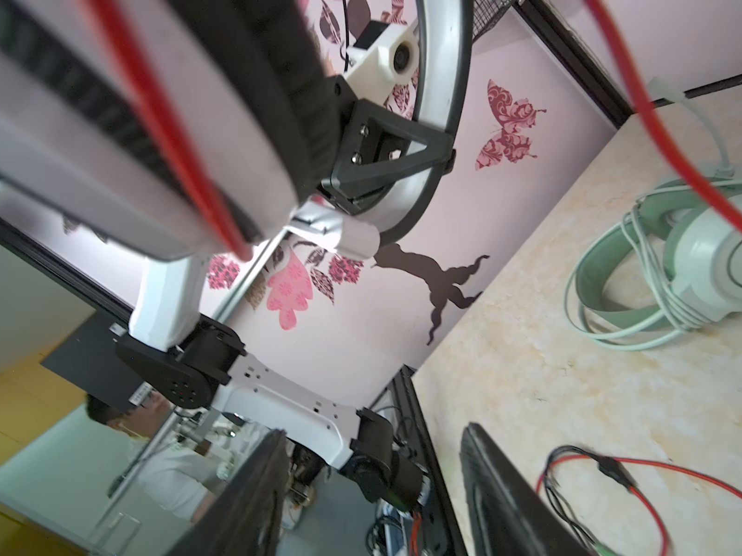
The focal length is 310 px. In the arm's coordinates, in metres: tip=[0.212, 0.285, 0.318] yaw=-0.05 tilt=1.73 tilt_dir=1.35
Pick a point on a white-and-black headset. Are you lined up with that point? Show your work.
White-and-black headset: pixel (715, 276)
Where the gripper would land if it went straight down: below the picture
Error right in the picture: about 0.202 m
Error up in the picture: about 0.179 m
Picture right, in the arm's axes = (cos(yaw), sin(yaw)) = (cos(-0.05), sin(-0.05)) = (0.999, -0.050)
Picture up, in the arm's axes = (-sin(yaw), cos(yaw)) = (0.050, 0.999)
Move = error right * picture right + error up * picture up = 0.202 * (0.999, -0.050) + 0.179 * (0.050, 0.999) = (0.211, 0.169) m
New position = tip + move = (0.212, 0.285) + (0.211, 0.169) = (0.423, 0.454) m
Length of the move = sqrt(0.211^2 + 0.169^2) = 0.270 m
Lined up (within 0.02 m)? 0.270 >= 0.02, so no
